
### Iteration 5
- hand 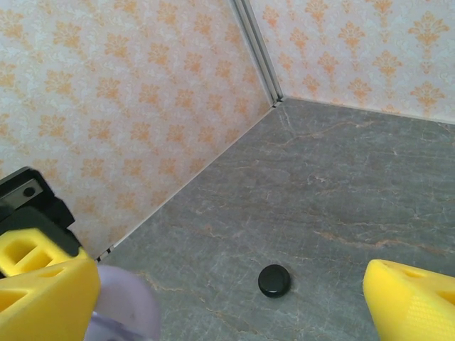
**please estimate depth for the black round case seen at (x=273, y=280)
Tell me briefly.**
It's 41 cm away.

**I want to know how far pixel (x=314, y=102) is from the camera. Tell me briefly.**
75 cm or so.

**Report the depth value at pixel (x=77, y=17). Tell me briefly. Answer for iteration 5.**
Its depth is about 56 cm.

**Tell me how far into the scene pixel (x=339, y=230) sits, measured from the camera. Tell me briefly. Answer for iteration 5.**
The depth is 44 cm.


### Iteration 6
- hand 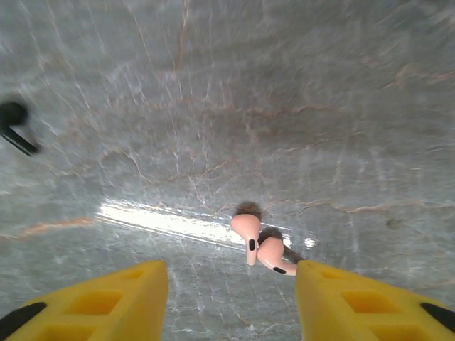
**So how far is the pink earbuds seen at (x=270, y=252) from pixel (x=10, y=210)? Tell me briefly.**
Looks like 17 cm.

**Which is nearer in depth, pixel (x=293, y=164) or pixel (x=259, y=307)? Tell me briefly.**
Pixel (x=293, y=164), it seems.

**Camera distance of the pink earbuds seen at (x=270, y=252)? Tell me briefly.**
About 15 cm from the camera.


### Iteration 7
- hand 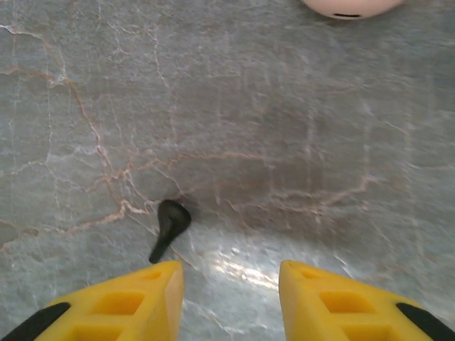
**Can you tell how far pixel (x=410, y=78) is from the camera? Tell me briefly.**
Maybe 10 cm.

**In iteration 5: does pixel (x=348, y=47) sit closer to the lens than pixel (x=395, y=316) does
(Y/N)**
N.

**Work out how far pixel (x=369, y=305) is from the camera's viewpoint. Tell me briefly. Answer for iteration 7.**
Approximately 6 cm.

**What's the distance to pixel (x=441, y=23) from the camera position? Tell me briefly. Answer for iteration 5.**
Somewhere near 44 cm.

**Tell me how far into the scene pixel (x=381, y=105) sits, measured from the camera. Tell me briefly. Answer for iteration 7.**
10 cm from the camera.

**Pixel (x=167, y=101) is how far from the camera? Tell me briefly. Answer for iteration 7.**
That's 12 cm.

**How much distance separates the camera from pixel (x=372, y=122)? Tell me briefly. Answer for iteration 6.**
Roughly 14 cm.

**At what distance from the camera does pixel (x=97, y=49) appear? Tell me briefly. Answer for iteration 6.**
15 cm, roughly.

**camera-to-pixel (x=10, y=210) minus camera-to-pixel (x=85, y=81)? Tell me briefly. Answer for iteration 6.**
Around 3 cm deeper.

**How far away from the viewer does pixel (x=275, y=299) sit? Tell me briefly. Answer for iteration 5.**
I'd estimate 41 cm.

